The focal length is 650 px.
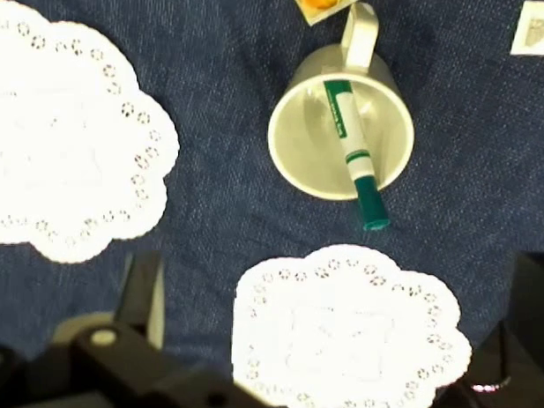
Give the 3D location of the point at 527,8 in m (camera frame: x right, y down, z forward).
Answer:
(0.176, -0.136, 0.466)

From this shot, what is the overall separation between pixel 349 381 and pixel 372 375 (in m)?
0.03

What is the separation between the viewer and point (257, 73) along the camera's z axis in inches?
19.93

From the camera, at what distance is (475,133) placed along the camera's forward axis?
52.3 cm

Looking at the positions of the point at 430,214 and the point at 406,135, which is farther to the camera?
the point at 430,214

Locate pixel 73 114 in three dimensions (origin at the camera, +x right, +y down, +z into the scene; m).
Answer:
(-0.169, -0.076, 0.539)

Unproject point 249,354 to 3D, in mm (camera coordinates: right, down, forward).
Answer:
(-25, 160, 685)

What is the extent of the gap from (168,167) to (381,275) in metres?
0.22

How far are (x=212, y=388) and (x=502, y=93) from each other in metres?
0.46

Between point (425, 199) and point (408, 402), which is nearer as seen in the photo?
point (425, 199)

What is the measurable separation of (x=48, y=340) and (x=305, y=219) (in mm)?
335

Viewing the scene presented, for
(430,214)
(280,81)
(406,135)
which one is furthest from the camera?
(430,214)

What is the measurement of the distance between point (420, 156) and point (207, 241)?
20.6 cm

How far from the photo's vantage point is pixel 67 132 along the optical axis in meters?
0.55

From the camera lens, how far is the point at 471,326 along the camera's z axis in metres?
0.63

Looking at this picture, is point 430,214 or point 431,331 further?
point 431,331

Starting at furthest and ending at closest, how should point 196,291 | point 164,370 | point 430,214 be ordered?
point 196,291, point 430,214, point 164,370

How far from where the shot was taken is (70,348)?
0.365 feet

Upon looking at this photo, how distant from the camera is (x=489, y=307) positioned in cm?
61.9

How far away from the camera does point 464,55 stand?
0.49m

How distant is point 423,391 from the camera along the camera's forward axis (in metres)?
0.69

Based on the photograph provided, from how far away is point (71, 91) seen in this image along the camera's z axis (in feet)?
1.73

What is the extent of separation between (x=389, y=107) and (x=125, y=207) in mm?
265
